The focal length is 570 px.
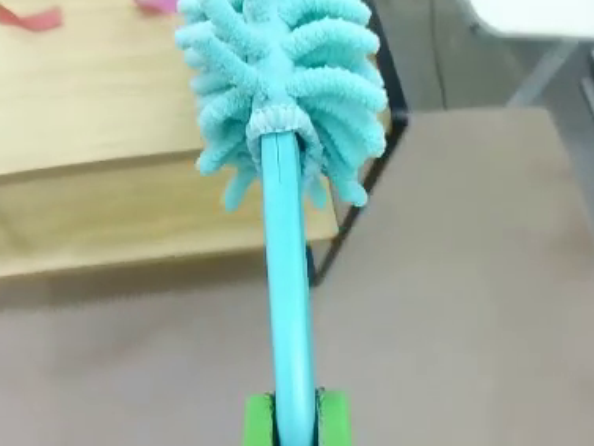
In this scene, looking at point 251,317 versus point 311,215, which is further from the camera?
point 251,317

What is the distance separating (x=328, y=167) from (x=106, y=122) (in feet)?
0.672

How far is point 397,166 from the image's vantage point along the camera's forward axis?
2.399ft

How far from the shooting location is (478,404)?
2.062 feet

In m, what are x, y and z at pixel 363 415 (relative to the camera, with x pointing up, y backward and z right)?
(-0.212, -0.607, 0.075)

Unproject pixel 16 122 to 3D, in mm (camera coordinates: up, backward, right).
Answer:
(63, -311, -166)

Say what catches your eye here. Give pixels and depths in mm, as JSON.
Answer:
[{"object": "teal fluffy duster", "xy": [282, 16], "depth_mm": 138}]

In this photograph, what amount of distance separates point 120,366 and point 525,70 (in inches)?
75.08

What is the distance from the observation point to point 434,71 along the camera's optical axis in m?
1.913

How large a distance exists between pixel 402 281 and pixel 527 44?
1785mm

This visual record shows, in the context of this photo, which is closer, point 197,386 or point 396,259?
point 197,386

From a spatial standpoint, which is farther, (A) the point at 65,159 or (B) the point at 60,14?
(B) the point at 60,14

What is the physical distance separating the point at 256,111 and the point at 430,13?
6.992 ft

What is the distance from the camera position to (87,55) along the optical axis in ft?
1.090

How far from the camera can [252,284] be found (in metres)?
0.647

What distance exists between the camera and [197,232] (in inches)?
19.22

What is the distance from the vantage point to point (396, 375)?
629 millimetres

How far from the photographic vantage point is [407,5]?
6.737 ft
